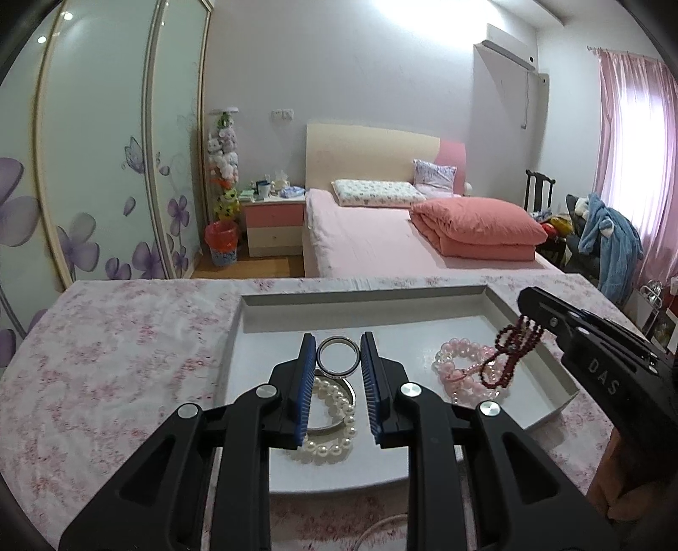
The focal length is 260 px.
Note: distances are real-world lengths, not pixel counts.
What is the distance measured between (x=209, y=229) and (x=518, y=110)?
335.0cm

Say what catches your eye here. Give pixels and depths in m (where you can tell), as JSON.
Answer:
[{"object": "dark red bead strand", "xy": [511, 354]}, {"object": "metal ring", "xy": [338, 355]}, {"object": "wardrobe", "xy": [98, 170]}, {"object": "nightstand", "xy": [274, 227], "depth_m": 1.919}, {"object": "bed", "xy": [382, 237], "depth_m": 1.346}, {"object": "tray", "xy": [530, 373], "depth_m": 0.226}]

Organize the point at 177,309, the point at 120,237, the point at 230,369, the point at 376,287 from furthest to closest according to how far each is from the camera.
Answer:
1. the point at 120,237
2. the point at 376,287
3. the point at 177,309
4. the point at 230,369

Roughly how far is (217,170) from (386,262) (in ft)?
4.975

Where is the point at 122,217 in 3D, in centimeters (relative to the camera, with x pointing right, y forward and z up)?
(-101.7, 89.8, 27.5)

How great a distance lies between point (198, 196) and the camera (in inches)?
73.52

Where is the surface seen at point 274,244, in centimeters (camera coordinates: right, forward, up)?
(-49.6, 198.5, 24.0)

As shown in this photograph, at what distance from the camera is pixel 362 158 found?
6.634 feet

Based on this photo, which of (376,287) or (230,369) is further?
(376,287)

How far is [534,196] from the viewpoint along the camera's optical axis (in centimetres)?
205.5

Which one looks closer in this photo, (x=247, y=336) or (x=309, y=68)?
(x=247, y=336)

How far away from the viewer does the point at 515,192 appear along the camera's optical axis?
243.2 cm

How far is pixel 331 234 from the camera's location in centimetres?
134.8

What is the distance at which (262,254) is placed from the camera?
2010 mm

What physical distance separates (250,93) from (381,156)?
1.226 m

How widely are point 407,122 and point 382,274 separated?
5.525 feet

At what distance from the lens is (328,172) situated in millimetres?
2037

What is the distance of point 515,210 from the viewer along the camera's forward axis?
3.978 feet
